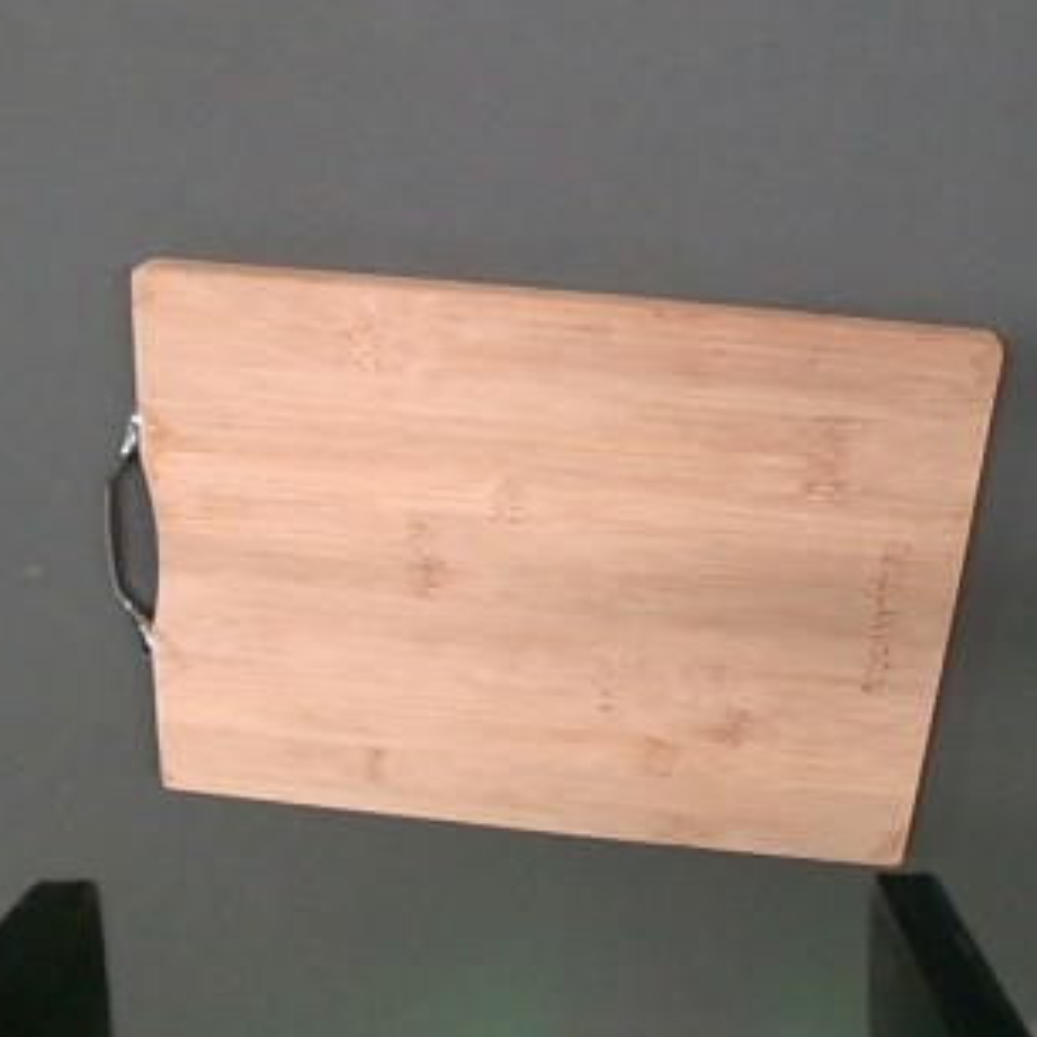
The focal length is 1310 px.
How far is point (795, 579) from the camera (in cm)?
52.3
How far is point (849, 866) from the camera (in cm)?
58.3
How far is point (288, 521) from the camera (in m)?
0.532
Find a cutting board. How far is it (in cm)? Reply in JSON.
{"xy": [521, 555], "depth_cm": 52.9}
